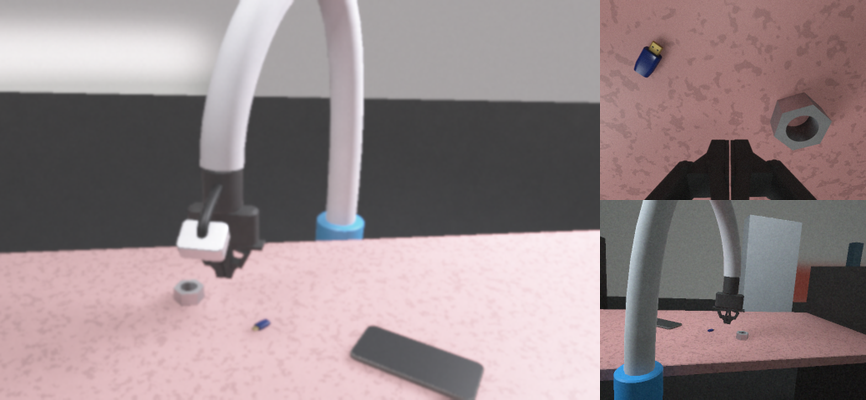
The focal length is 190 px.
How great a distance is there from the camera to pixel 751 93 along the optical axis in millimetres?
152

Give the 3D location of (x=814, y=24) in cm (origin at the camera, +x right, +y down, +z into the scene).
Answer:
(5.5, -5.1, 12.7)

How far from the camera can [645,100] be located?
157 mm

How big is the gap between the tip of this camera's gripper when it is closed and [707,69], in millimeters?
64

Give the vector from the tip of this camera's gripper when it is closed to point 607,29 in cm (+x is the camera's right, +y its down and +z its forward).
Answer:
(-8.5, -8.2, 1.2)

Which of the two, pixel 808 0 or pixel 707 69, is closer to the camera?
pixel 808 0

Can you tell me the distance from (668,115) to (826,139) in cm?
14.6

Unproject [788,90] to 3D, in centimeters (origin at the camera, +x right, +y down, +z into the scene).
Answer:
(4.5, -0.8, 15.1)

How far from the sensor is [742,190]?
0.081m

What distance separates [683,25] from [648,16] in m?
0.024

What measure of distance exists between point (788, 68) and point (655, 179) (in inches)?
7.11

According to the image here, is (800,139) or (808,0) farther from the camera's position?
(800,139)

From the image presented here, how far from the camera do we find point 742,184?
83 mm

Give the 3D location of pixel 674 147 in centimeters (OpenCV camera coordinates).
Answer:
(-5.7, 4.6, 18.2)

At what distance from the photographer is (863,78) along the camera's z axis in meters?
0.145

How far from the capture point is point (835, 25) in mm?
127

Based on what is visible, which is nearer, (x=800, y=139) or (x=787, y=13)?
(x=787, y=13)

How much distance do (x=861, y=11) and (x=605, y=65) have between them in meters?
0.186

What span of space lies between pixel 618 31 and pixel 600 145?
0.116 meters

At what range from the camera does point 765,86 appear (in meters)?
0.149

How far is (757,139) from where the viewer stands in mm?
176

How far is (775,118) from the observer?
0.499 ft

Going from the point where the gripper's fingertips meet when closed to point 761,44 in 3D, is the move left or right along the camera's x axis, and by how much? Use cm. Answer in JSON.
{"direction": "right", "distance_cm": 2.2}

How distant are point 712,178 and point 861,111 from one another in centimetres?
14.2
